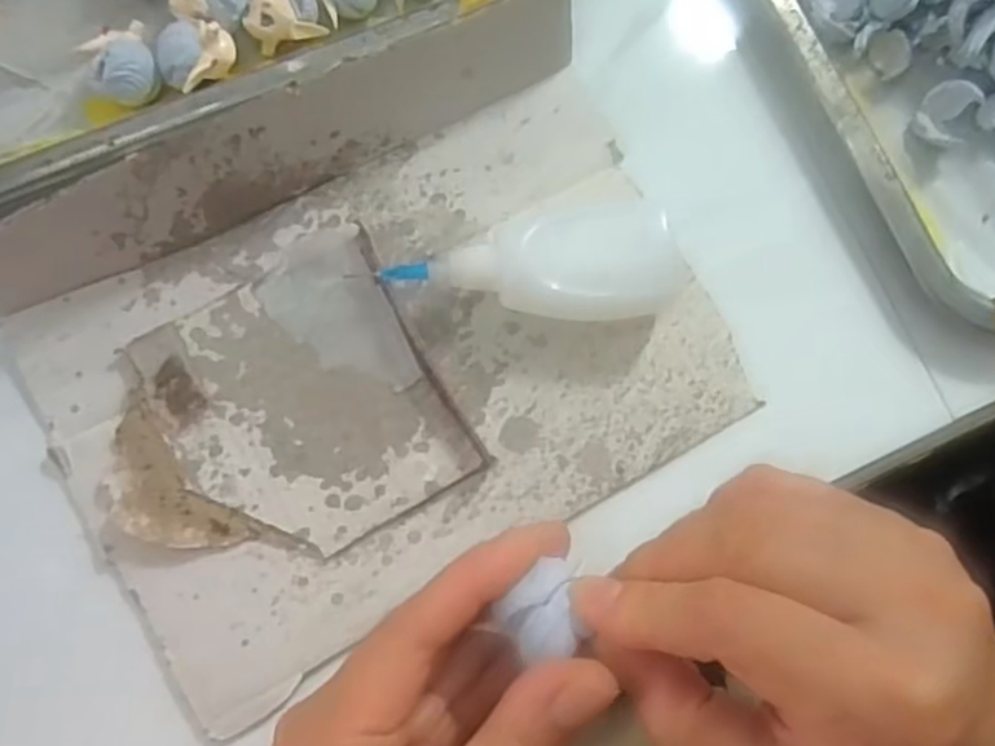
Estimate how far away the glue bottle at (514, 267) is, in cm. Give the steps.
Opposite edges: (376, 277), (679, 246)
Actual size ≈ 11.1 cm
Size in the image = sqrt((679 - 376)^2 + (277 - 246)^2) = 305 px
Focal length ≈ 820 px
Distance = focal length * actual size / size in the image = 820 * 11.1 / 305 = 29.8 cm
